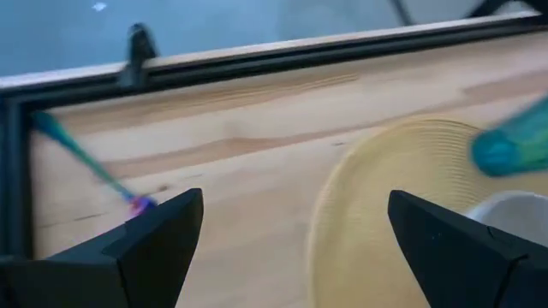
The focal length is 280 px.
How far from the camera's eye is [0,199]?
0.247 meters

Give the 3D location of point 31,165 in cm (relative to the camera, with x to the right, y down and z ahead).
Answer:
(-24.4, 0.8, 27.3)

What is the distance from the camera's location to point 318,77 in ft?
1.173

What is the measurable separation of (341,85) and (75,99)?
0.308m

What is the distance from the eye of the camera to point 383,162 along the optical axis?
0.328 meters

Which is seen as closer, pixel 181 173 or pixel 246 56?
pixel 181 173

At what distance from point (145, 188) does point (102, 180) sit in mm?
43

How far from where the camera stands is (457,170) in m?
0.338

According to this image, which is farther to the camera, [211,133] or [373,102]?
[373,102]

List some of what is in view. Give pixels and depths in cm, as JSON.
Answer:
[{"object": "thin teal handle", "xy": [81, 154], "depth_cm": 28.5}]

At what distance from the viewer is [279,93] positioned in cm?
34.2

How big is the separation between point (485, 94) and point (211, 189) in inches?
15.51

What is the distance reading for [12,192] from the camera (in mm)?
251

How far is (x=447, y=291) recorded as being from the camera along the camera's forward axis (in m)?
0.077

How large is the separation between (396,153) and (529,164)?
14.6 centimetres

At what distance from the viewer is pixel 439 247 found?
79 mm

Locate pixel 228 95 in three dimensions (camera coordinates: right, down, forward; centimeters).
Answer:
(-5.7, -7.4, 33.1)

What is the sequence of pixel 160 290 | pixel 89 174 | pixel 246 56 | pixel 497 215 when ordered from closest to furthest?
pixel 160 290 → pixel 497 215 → pixel 89 174 → pixel 246 56
